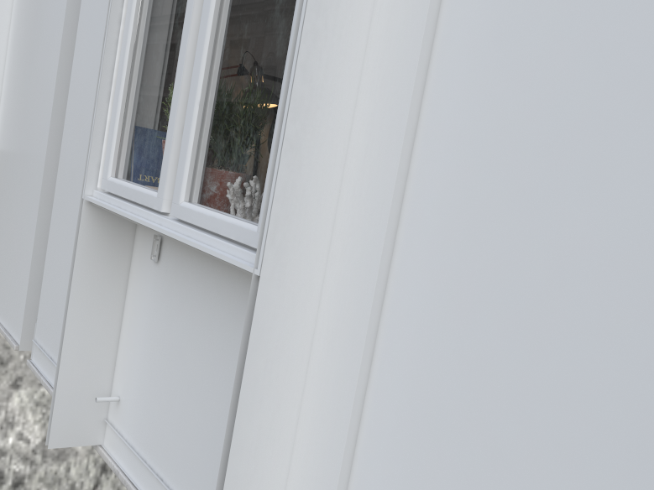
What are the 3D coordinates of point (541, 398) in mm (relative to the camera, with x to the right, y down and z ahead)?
(313, 224, 1070)

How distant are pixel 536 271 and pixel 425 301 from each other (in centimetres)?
24

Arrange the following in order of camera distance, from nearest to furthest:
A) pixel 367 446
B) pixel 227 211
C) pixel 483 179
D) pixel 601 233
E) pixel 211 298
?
pixel 601 233 → pixel 483 179 → pixel 367 446 → pixel 227 211 → pixel 211 298

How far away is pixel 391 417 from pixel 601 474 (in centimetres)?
43

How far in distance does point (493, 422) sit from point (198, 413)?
1003 mm

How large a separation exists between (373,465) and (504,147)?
62 cm

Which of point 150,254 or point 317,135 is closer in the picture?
point 317,135

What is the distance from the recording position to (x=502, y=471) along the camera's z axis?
3.66 ft

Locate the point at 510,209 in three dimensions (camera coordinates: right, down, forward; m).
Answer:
(0.29, -0.06, 1.15)

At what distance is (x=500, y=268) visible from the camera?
1.15 meters

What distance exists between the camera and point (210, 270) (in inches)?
76.8

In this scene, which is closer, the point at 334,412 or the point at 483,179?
the point at 483,179

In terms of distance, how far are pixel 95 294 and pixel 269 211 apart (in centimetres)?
115

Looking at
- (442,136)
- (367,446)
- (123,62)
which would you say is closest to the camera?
(442,136)

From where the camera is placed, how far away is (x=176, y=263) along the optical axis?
2.12 m

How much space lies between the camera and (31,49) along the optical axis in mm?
3620

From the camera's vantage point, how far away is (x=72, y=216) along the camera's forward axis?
9.54 feet

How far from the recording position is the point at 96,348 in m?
2.38

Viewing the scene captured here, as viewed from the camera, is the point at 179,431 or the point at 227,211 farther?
the point at 179,431

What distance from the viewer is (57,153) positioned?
330 cm

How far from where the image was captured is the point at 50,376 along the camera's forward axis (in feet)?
9.71

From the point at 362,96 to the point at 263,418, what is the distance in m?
0.66

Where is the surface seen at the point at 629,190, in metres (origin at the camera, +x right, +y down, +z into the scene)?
(0.41, -0.07, 0.98)
